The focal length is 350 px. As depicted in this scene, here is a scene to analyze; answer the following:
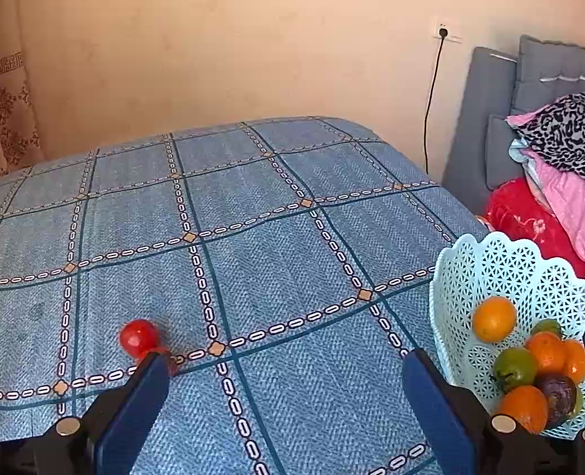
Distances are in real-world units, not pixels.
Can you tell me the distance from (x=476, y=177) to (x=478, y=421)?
1590 mm

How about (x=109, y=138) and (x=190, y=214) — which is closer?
(x=190, y=214)

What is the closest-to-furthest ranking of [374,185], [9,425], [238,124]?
[9,425] < [374,185] < [238,124]

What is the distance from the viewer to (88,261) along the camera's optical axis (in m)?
0.295

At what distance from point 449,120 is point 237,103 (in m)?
0.970

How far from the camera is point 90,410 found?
73 mm

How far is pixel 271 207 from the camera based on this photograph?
368 mm

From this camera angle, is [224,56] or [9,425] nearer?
[9,425]

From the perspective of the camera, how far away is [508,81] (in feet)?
3.998

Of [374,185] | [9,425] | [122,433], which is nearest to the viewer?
[122,433]

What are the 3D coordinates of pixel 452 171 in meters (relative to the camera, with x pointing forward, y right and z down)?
(1.544, 0.779, -0.331)

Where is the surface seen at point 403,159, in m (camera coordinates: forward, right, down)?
(0.484, 0.163, -0.116)

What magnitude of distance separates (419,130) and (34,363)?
1549mm

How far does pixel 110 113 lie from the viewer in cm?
98.0

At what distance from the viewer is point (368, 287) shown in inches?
11.39

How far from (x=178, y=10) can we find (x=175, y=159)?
73.8 centimetres

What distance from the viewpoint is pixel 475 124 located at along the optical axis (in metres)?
1.337

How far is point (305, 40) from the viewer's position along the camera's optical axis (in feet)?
3.447

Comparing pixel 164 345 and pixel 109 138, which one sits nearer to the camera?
pixel 164 345

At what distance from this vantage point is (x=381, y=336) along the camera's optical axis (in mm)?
252

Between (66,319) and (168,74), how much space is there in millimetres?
969

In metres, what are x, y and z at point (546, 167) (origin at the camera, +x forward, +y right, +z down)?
(1.077, 0.998, -0.294)
